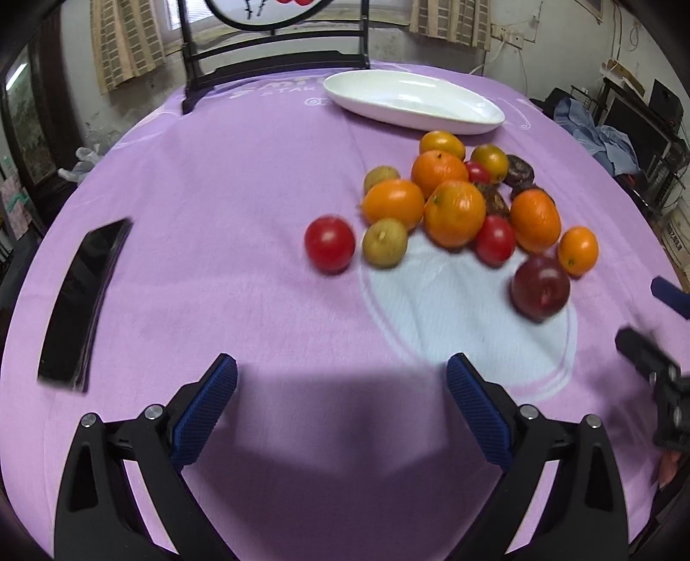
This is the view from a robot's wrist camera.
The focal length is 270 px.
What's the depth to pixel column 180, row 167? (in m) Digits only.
0.225
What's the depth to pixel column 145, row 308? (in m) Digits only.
0.138
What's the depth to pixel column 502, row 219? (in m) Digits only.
0.144
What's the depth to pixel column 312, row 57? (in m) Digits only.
0.370
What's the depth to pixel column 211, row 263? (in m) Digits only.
0.156
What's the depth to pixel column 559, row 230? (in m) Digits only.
0.142
